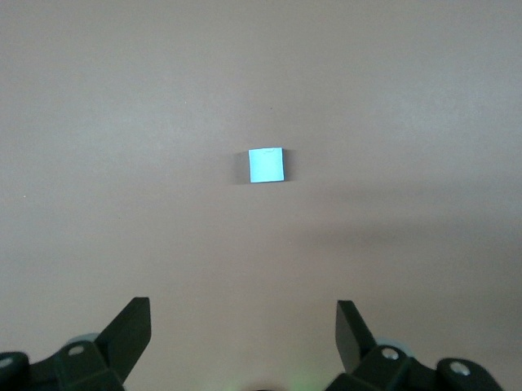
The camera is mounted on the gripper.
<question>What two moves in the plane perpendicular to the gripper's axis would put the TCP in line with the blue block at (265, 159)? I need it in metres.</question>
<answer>0.013m to the right and 0.098m up</answer>
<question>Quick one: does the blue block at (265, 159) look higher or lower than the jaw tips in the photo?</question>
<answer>higher</answer>
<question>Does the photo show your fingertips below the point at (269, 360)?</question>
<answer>no</answer>
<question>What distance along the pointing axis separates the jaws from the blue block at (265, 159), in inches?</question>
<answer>16.7in</answer>
